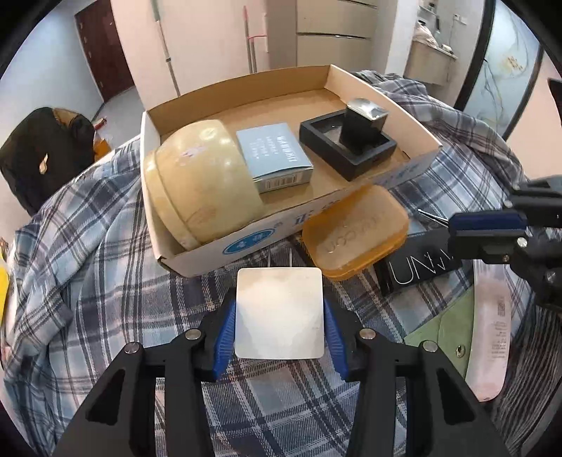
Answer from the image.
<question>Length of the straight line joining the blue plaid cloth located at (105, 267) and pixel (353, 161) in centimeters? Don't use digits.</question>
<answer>Twenty-two centimetres.</answer>
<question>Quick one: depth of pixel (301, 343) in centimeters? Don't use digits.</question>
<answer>Ten centimetres.</answer>
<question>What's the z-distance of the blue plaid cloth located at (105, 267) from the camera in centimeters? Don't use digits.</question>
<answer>Thirteen centimetres.</answer>
